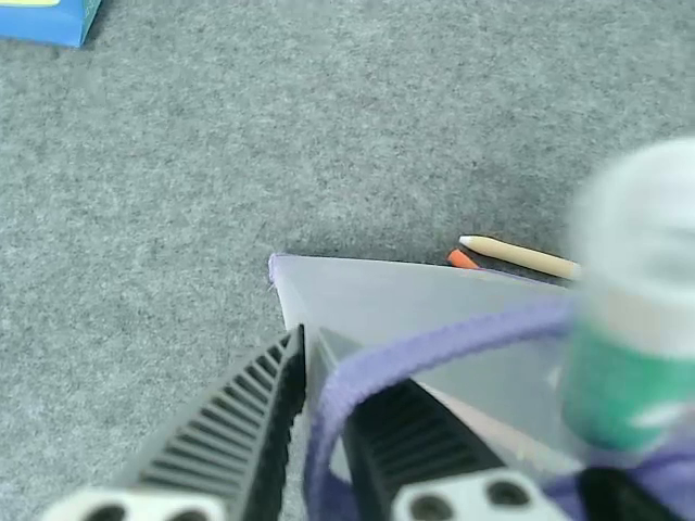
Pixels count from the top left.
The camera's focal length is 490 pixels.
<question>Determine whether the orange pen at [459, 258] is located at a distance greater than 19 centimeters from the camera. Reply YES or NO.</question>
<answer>YES</answer>
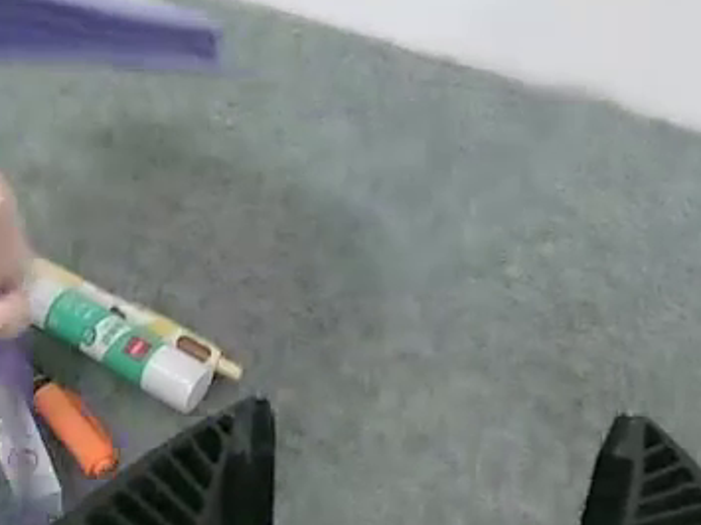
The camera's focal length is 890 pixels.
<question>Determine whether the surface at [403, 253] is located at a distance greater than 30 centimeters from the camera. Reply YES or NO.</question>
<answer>YES</answer>
